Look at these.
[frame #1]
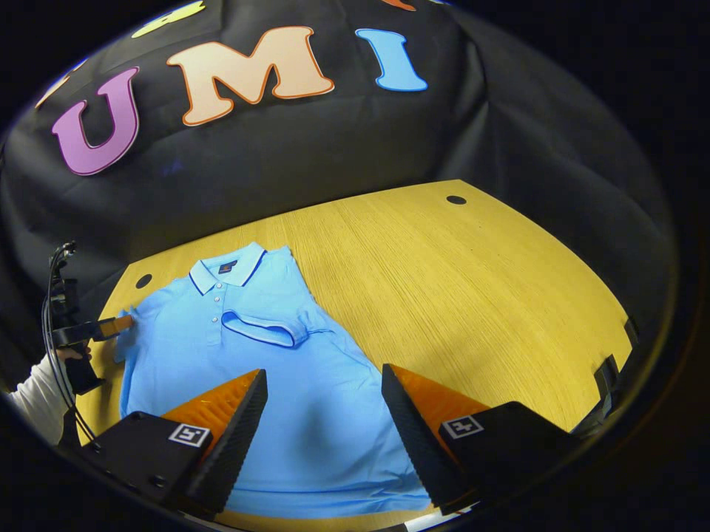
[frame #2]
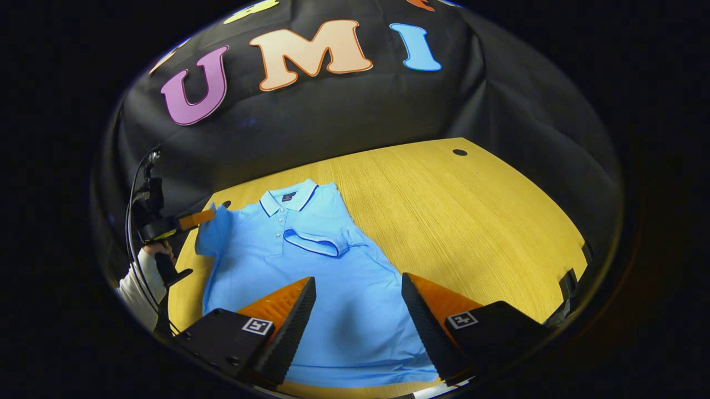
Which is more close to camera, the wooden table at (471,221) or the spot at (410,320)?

spot at (410,320)

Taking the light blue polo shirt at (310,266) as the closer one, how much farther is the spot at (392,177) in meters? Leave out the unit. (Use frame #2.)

0.174

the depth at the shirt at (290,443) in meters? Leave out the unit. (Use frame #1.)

0.181

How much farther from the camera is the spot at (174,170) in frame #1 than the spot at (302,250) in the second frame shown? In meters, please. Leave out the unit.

0.066

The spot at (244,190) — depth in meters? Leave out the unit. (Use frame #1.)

0.500

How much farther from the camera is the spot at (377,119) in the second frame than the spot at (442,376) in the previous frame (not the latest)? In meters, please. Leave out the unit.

0.301

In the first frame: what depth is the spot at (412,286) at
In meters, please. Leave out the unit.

0.357

